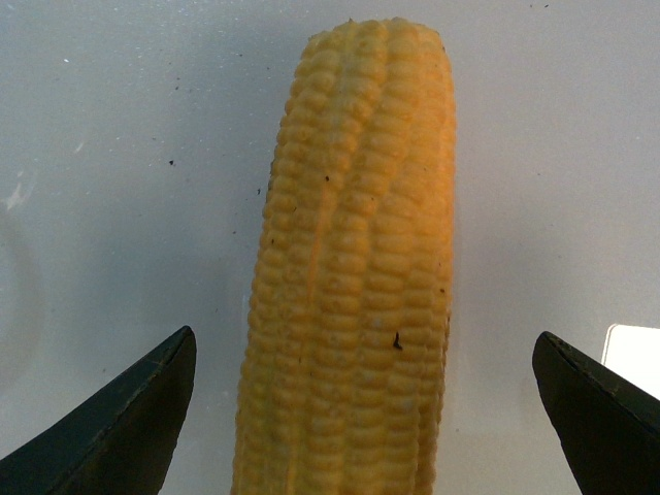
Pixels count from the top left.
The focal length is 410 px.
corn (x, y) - column 351, row 279
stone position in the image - not visible
